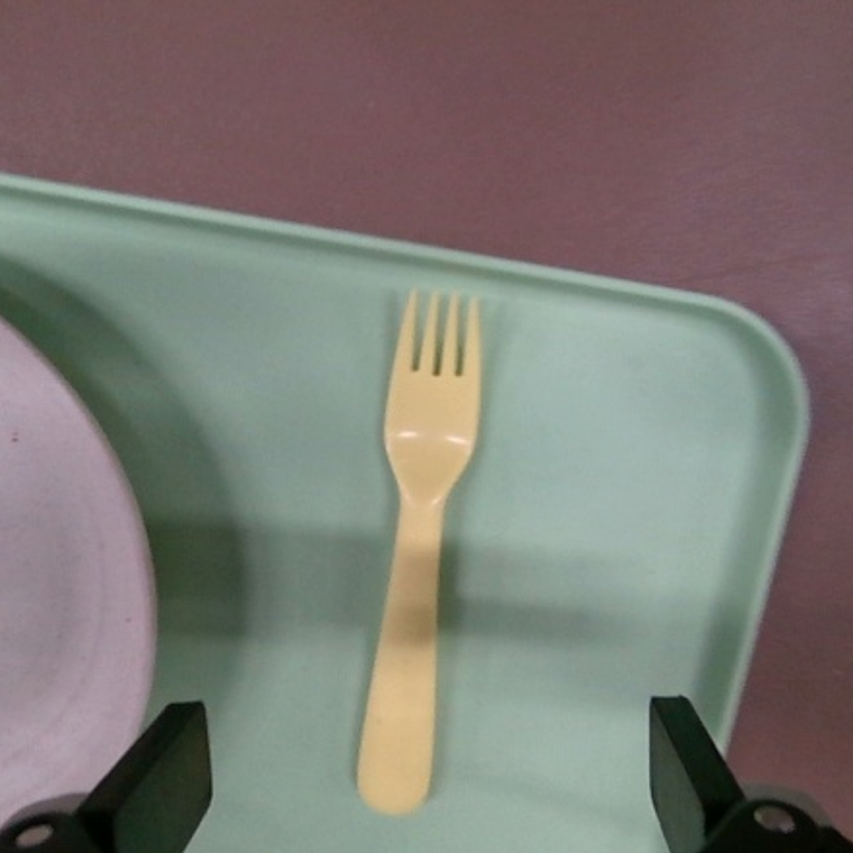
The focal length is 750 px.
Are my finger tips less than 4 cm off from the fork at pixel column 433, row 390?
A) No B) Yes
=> A
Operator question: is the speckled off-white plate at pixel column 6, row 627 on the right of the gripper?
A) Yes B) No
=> B
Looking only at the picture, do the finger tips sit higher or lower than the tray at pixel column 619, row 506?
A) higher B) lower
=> B
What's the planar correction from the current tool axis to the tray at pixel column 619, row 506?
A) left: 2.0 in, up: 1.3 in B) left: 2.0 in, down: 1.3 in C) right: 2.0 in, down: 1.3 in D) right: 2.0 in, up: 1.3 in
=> D
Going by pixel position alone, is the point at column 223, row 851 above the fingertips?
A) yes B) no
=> B
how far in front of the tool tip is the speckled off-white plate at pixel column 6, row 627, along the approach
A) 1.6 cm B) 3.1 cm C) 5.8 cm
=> C
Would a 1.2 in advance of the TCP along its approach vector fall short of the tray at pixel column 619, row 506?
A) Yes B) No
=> A
